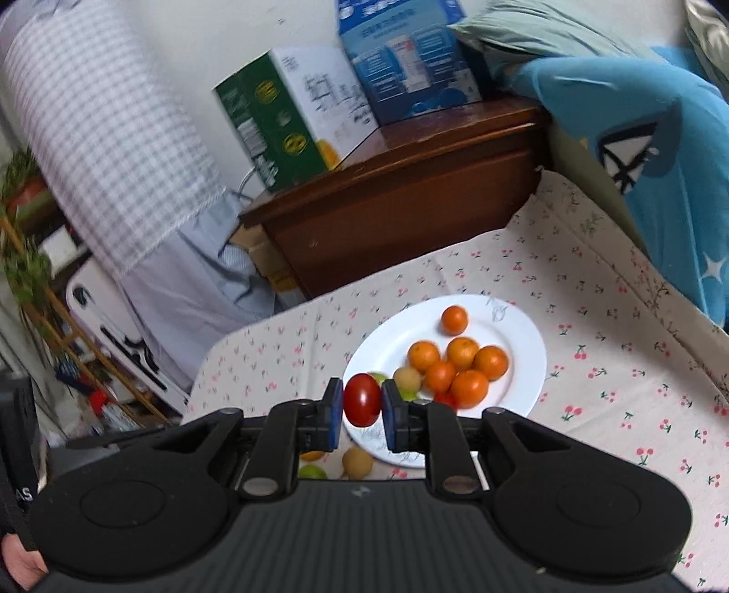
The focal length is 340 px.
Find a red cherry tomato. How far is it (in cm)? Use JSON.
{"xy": [363, 400], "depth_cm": 13.7}
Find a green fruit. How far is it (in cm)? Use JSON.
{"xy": [312, 470], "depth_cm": 27.1}
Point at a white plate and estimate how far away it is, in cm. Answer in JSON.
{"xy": [497, 322], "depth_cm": 32.7}
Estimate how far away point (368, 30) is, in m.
0.496
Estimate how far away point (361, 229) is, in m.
0.512
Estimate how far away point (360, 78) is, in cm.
59.0
